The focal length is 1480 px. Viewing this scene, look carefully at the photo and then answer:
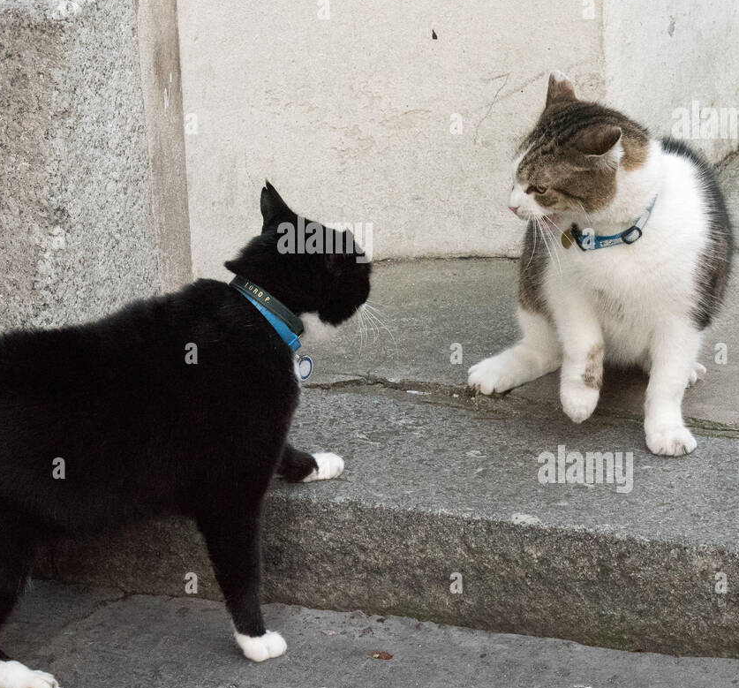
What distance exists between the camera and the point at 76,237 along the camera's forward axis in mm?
3576

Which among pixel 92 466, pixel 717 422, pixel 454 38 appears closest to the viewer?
pixel 92 466

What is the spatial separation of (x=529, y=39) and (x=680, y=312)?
125 cm

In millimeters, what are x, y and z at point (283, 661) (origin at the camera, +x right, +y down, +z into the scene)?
(-189, 698, 3304)

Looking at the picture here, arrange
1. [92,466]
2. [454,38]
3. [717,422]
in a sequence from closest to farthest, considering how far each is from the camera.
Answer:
[92,466], [717,422], [454,38]

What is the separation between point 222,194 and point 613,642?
5.78 feet

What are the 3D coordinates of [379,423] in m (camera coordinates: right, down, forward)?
(0.02, 0.20, 3.80)

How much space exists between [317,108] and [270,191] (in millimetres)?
1151

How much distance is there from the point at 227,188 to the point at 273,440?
52.0 inches

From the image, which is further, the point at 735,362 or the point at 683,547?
the point at 735,362

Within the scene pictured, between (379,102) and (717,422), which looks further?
(379,102)

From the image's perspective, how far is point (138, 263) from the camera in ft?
12.7

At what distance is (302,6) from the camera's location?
4298 millimetres

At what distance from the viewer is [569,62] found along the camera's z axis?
4402 mm

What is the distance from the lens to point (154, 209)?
3.92m

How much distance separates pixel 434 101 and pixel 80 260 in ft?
4.58

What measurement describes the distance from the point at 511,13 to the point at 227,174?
0.97 m

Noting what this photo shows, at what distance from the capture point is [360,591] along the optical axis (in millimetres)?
3482

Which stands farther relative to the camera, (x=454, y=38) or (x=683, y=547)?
(x=454, y=38)

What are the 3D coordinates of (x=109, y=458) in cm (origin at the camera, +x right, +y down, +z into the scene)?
(-54, 24, 308)

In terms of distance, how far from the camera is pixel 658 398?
3578 millimetres

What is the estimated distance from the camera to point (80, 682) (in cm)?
325

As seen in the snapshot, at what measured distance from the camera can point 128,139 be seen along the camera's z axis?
3.73m
